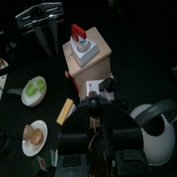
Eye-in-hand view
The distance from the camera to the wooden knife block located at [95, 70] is 377 millimeters.
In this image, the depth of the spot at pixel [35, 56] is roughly 710 millimeters.
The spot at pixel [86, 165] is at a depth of 69 millimeters.
